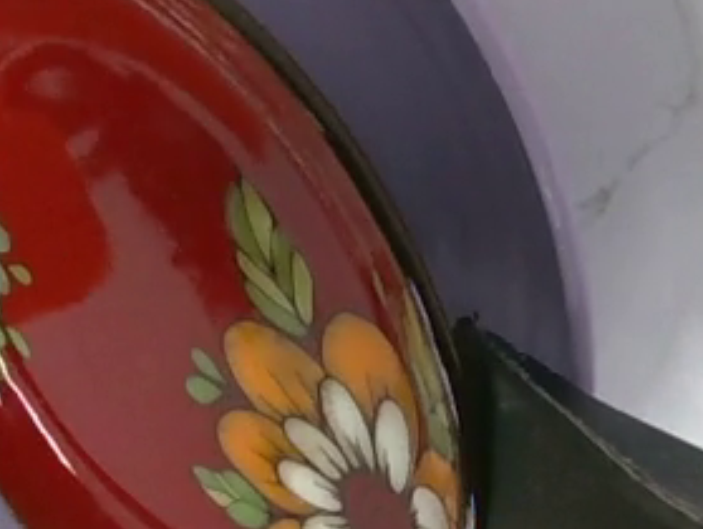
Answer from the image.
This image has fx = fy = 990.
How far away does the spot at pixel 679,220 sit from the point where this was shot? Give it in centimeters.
15.0

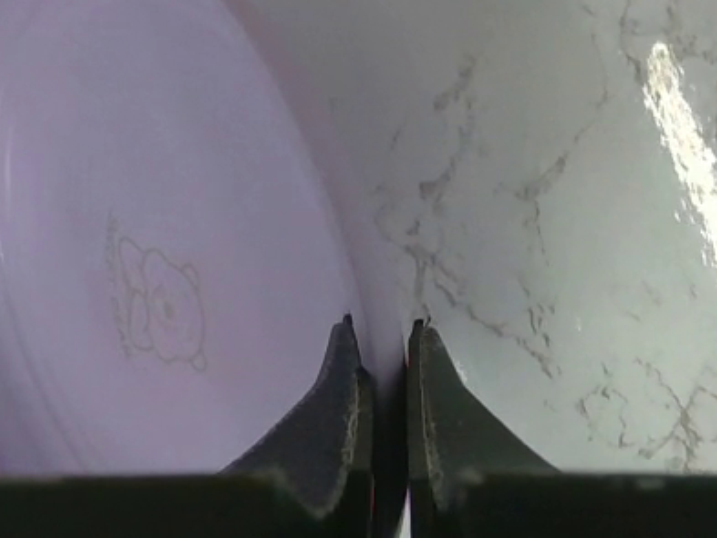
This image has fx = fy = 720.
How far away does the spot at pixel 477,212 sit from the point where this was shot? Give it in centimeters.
19.4

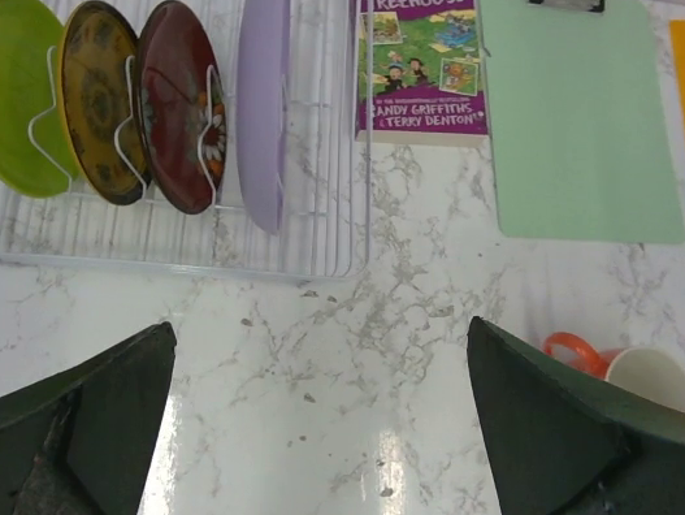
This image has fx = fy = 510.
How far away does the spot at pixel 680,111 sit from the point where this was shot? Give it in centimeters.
60.3

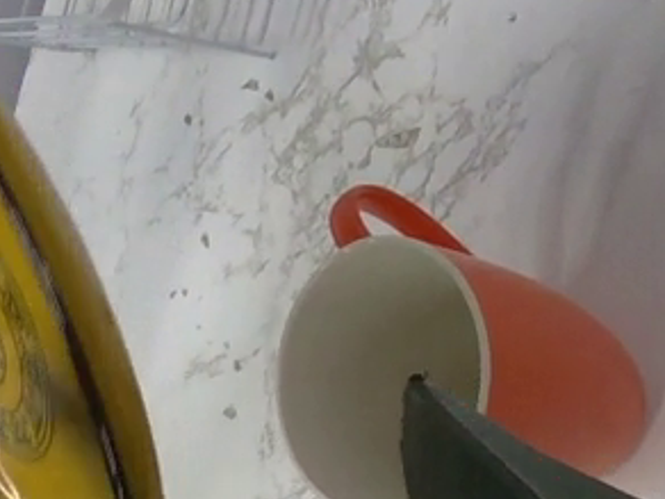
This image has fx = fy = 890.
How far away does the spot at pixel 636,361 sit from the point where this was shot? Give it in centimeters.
31.5

